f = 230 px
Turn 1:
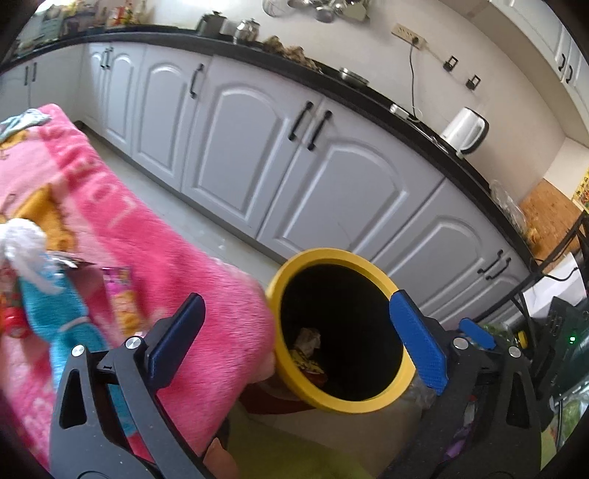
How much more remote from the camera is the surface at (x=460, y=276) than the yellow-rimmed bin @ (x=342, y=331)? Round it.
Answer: 19cm
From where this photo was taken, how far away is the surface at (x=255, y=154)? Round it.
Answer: 68cm
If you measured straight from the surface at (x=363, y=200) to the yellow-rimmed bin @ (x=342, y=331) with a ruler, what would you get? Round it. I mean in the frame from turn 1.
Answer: 38cm
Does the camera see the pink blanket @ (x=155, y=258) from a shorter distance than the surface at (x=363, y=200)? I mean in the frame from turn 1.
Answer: Yes
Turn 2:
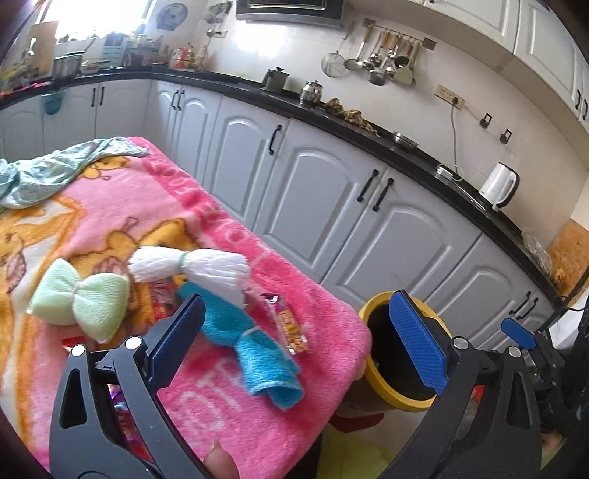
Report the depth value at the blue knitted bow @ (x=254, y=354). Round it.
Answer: 18cm
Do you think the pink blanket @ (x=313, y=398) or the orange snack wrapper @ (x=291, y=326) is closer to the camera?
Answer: The pink blanket
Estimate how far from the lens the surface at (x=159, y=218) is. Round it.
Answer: 32cm
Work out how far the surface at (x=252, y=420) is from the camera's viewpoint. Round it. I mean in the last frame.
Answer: 16cm
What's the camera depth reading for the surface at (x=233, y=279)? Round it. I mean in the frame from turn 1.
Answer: 22cm
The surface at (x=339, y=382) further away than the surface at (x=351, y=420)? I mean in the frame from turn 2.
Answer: No
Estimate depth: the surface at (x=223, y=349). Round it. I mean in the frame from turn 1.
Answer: 17cm
